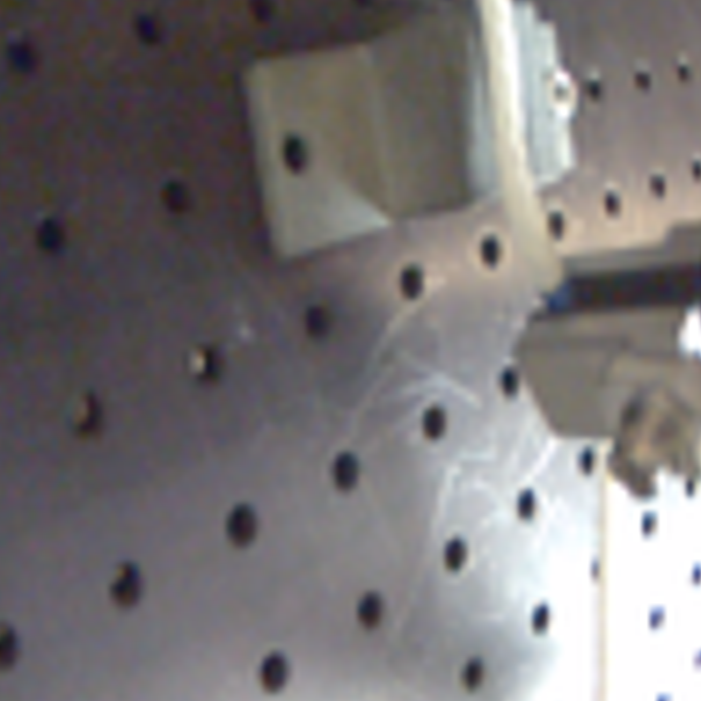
Question: Looking at this photo, what's the depth of pixel [332, 361]?
Answer: 15.6 centimeters

Question: How far off is pixel [69, 449] from whoever took this picture?
Answer: 12.7 centimeters

Question: Is pixel [544, 91] nearer the camera than pixel [551, 551] is?
Answer: Yes

Question: Which one is more distant from the lens: pixel [536, 120] or pixel [54, 10]?
Answer: Pixel [536, 120]

Question: Tell me how far into the scene pixel [580, 76] sits, measured from the camera.
Answer: 19.6 centimeters

Question: Let me check the distance from pixel [54, 10] to pixel [544, 91].
Answer: 9.5 centimeters

